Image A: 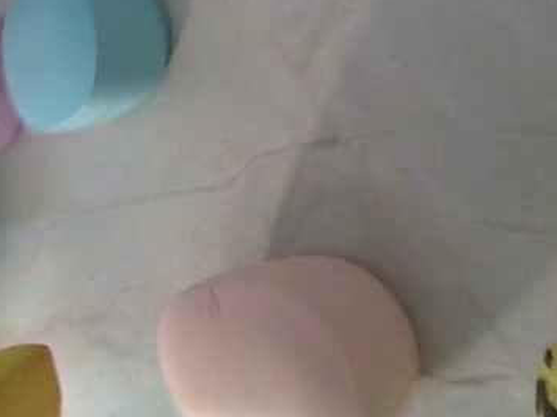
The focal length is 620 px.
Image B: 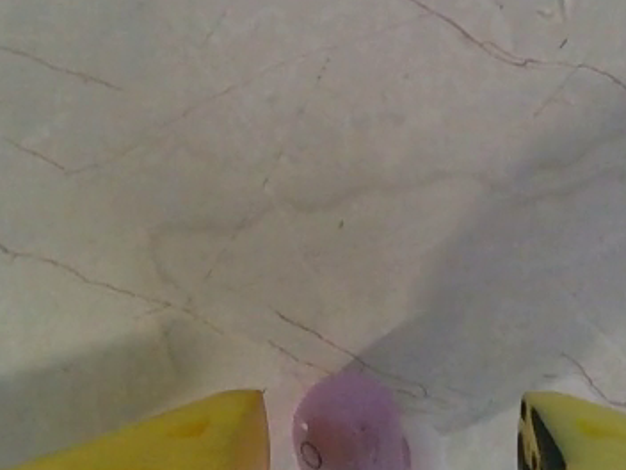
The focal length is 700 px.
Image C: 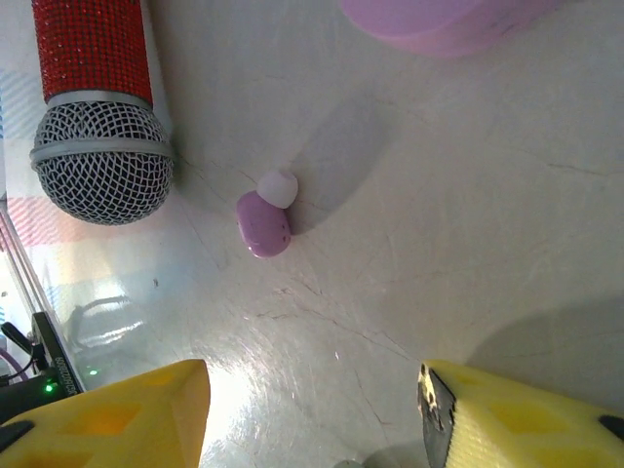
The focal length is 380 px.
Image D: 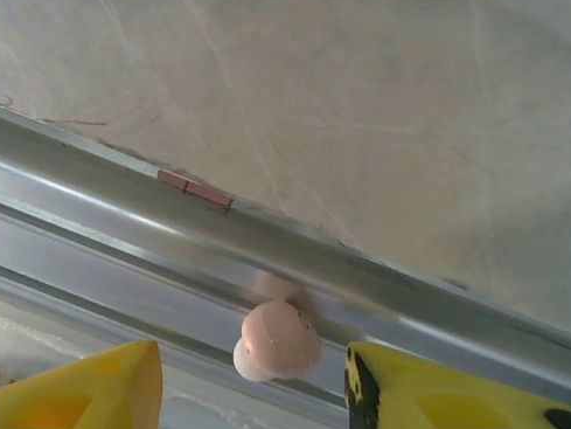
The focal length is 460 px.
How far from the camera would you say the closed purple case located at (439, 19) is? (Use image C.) 6 cm
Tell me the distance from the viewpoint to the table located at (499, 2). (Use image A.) 10 cm
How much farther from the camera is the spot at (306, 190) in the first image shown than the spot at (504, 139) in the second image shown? 4 cm
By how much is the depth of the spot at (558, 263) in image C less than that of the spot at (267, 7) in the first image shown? 6 cm
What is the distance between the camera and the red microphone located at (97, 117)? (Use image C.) 13 cm
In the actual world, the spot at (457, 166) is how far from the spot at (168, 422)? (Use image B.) 5 cm
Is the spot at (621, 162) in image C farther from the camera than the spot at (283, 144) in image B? no
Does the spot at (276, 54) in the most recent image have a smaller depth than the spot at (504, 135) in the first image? yes
